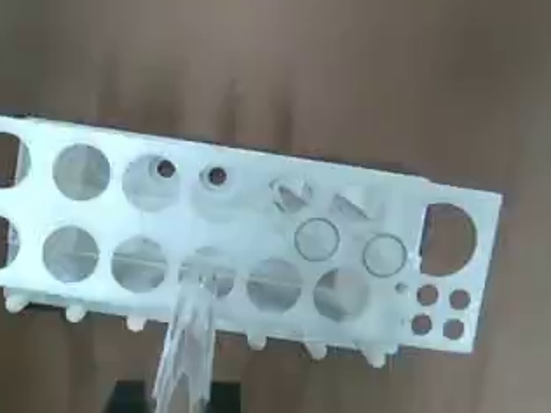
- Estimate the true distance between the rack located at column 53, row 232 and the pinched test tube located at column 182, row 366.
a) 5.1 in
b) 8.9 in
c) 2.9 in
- a) 5.1 in
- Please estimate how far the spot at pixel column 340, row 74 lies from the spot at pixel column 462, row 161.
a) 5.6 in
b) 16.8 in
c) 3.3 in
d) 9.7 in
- c) 3.3 in
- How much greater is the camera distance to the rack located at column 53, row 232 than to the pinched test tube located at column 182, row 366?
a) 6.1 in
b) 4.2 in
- b) 4.2 in
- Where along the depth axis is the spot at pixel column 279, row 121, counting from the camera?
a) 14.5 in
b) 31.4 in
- a) 14.5 in
